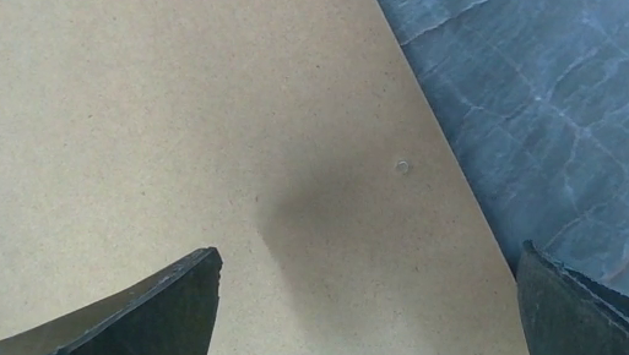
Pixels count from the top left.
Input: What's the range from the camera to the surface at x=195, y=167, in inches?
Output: 7.2 inches
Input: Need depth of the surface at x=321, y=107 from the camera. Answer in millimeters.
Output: 165 millimeters
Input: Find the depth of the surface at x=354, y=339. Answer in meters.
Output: 0.165 meters
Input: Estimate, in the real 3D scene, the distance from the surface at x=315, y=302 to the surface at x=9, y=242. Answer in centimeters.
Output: 12.9 centimeters
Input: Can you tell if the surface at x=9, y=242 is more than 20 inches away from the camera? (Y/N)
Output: N
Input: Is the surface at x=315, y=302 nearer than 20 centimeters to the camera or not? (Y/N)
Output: Y
